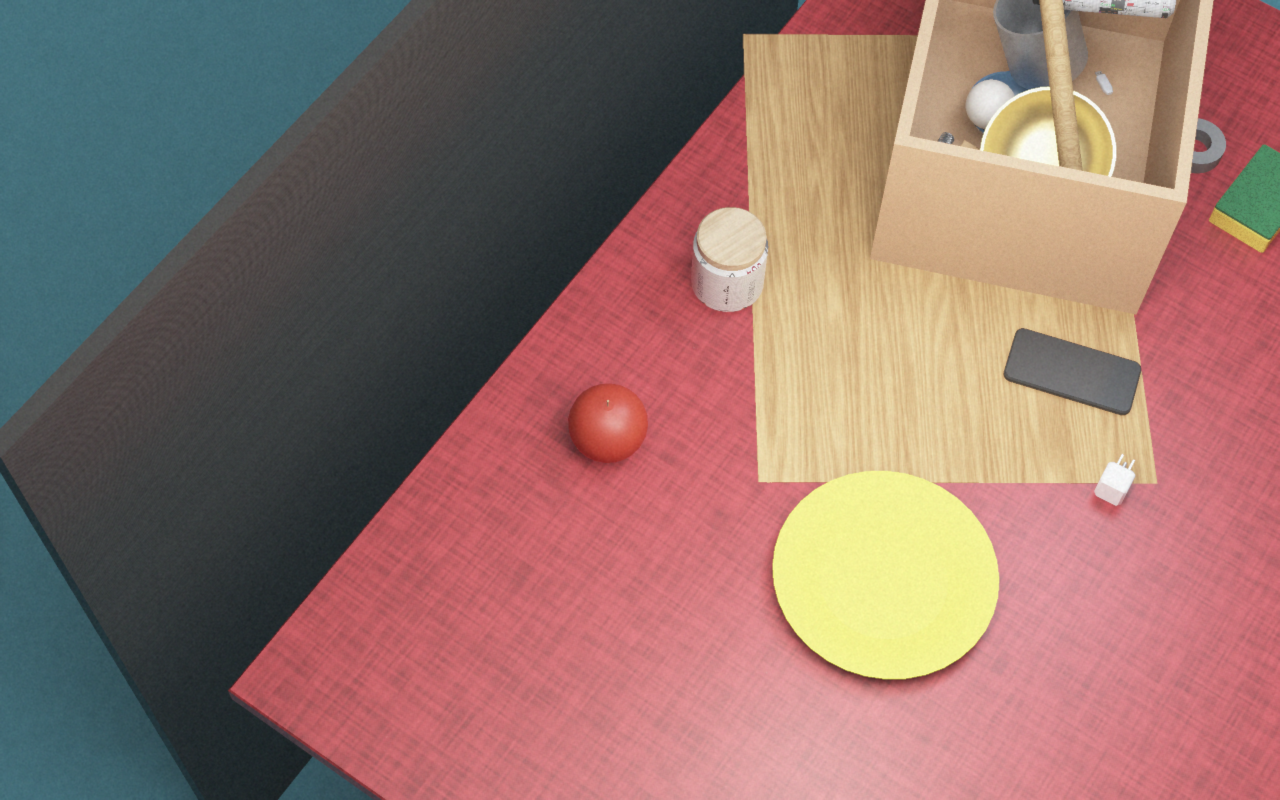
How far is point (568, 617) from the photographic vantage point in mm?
2040

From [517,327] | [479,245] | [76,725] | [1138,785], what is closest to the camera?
[1138,785]

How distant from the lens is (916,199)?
213.0 cm

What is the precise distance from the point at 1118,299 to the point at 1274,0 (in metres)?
1.652

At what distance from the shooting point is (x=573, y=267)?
276.7cm

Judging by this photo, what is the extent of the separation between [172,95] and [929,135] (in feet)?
5.380

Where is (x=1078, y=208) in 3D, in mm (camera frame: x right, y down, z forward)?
(454, -198, 2076)

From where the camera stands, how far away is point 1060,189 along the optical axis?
2.056m

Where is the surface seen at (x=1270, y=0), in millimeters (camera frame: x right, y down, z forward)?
(1136, -720, 3608)

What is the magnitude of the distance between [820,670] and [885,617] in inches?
3.48

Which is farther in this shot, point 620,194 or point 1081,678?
point 620,194

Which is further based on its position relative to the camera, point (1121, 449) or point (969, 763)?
point (1121, 449)

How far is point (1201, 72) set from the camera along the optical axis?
210.4cm

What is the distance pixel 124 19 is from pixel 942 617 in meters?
2.145

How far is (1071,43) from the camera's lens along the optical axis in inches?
89.04

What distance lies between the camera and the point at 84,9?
11.695ft

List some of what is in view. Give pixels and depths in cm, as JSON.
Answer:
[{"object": "jar", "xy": [729, 259], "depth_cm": 213.1}, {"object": "phone", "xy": [1072, 371], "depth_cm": 217.4}]

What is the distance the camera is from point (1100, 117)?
2177 mm
